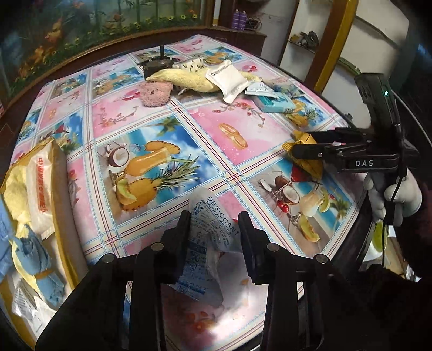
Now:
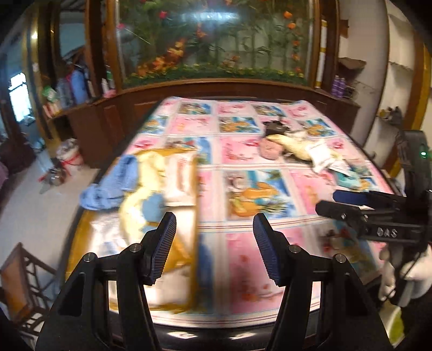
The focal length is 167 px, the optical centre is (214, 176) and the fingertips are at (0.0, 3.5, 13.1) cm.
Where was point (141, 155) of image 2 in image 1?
[8, 178]
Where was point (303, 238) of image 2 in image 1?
[243, 206]
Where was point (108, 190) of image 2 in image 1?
out of view
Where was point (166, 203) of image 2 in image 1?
[39, 237]
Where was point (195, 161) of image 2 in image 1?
[60, 153]
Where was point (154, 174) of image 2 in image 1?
[20, 199]
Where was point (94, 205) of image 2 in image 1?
out of view
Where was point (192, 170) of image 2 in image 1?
[52, 170]
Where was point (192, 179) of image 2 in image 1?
[54, 184]
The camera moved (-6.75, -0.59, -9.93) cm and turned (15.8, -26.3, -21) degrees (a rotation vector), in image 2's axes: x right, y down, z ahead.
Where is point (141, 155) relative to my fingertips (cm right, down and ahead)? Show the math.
Match in image 1: (8, 178)
Lens distortion: too large to triangulate
Estimated depth: about 31.3 cm
Right of the camera: about -14.6 cm
Down from the camera: about -4.2 cm
From the fingertips = (right, down, depth) - fingertips = (-14.6, -4.2, 31.3) - (0.0, 3.5, 13.1) = (-14.6, -7.7, 18.2) cm
Between the fingers? no
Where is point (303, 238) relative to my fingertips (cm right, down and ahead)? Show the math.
Match in image 1: (243, 206)
Lens distortion: too large to triangulate
Estimated depth: about 22.4 cm
Right of the camera: about 14.3 cm
Down from the camera: about 9.9 cm
From the fingertips = (right, down, depth) - fingertips = (14.3, 9.9, 22.4) - (0.0, 3.5, 13.1) = (14.3, 6.4, 9.3) cm
Between the fingers? no
